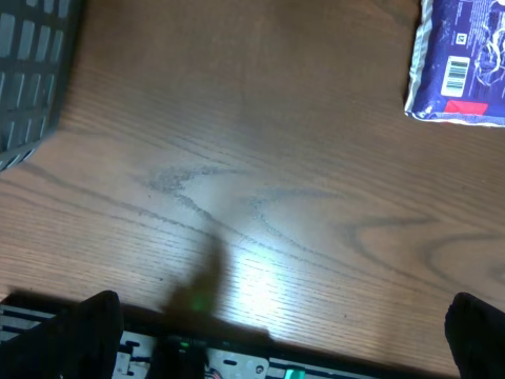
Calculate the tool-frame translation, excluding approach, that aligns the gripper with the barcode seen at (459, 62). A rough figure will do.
15cm to the right, 4cm up.
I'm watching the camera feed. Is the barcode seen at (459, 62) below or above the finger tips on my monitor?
Above.
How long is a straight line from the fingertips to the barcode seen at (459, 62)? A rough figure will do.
29cm.
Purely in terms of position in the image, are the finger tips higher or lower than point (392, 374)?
Higher.
